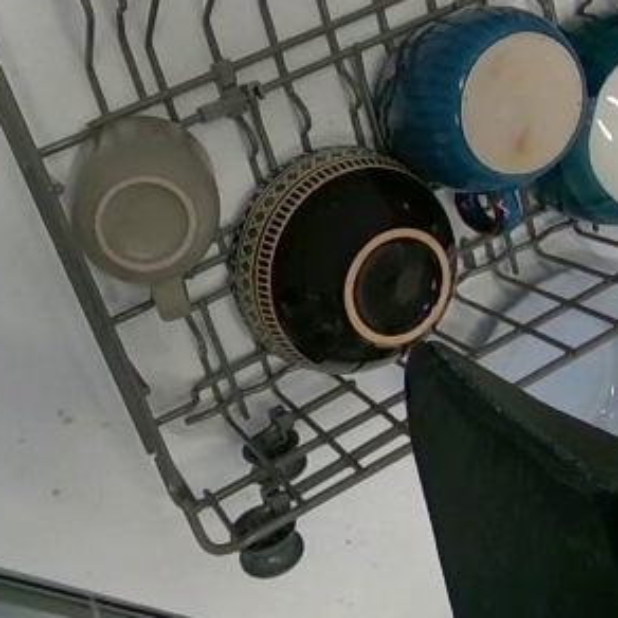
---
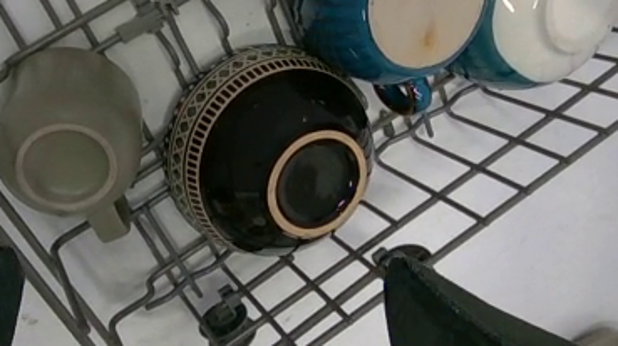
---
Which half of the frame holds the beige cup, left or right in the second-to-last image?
left
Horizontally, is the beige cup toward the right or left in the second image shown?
left
